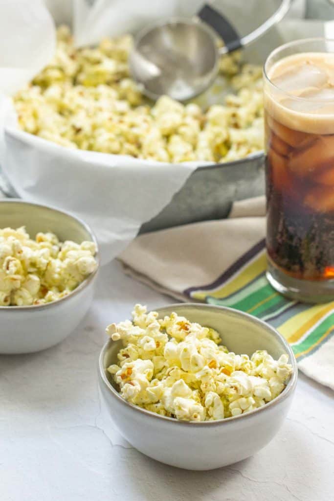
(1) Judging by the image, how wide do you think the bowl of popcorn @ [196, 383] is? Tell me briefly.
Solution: 11.9 cm
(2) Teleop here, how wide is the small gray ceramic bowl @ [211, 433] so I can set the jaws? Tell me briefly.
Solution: Something like 11.2 cm.
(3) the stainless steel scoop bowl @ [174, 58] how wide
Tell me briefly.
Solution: About 7.5 cm, judging by the image.
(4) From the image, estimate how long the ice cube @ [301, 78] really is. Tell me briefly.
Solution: Roughly 3.9 cm at its longest.
